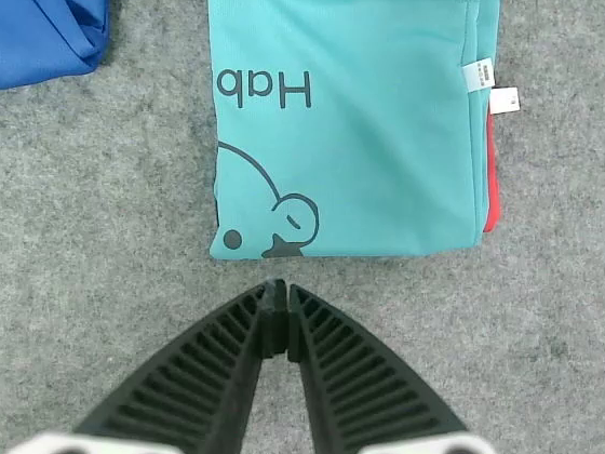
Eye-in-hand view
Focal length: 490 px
Looking at this photo, what's the depth of the spot at pixel (547, 56) in m? Return JSON.
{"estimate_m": 0.309}
Estimate the camera's range to the spot at pixel (335, 155). (Unit: m) Return JSON.
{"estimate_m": 0.253}
Farther one, the spot at pixel (542, 411) or the spot at pixel (426, 422)? Return JSON.
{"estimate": "spot at pixel (542, 411)"}
Distance from the spot at pixel (597, 291) to the spot at pixel (547, 56) in m? Return JSON.
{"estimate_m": 0.157}
What depth does the camera see the spot at pixel (597, 291) at in m? Return JSON.
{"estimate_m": 0.326}
Which is nearer to the camera, would you say: the spot at pixel (348, 382) or the spot at pixel (131, 189)? Return JSON.
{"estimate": "spot at pixel (348, 382)"}
